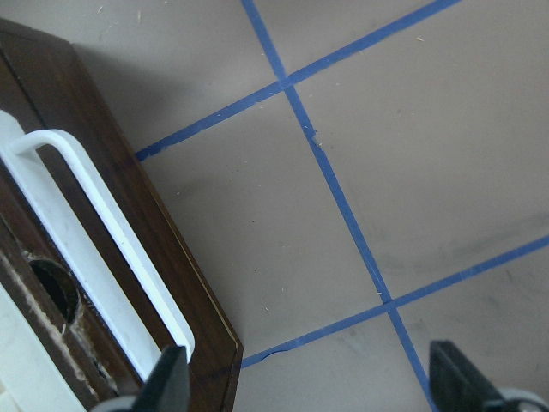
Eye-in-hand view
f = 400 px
| lens-to-surface at (x=341, y=298) distance | 41.0 centimeters |
| depth excess of the surface at (x=250, y=386) over the surface at (x=528, y=202) | 5.9 centimeters |
| more remote of the surface at (x=91, y=320) and the surface at (x=328, y=297) | the surface at (x=328, y=297) |
| est. distance the surface at (x=328, y=297) to the surface at (x=341, y=298) | 1.3 centimeters |
